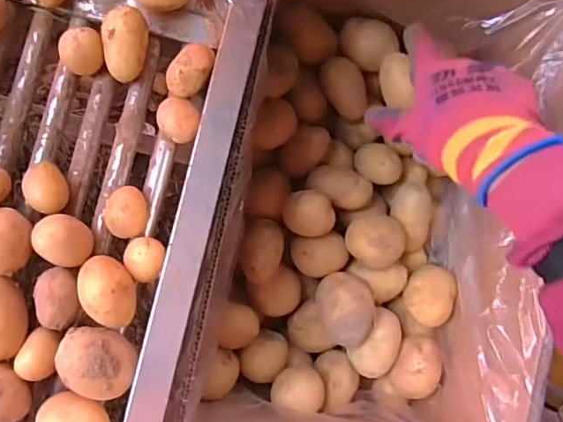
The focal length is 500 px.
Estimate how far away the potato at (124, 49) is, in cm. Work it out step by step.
Opposite edges: (124, 5), (124, 83)
Physical size: about 6.1 cm
Apparent size = 83 - 5 = 78 px
Depth = focal length * physical size / apparent size = 500 * 6.1 / 78 = 39.1 cm
